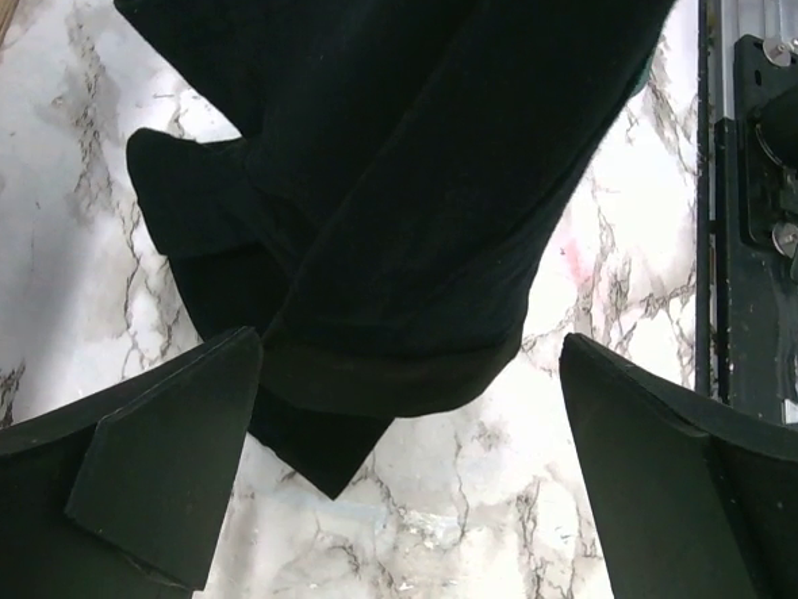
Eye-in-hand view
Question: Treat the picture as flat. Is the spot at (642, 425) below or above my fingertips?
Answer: In the picture, the spot at (642, 425) is below the fingertips.

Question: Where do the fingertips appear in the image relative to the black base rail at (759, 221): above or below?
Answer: In the image, the fingertips are below the black base rail at (759, 221).

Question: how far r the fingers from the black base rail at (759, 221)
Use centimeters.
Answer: Looks like 36.5 cm.

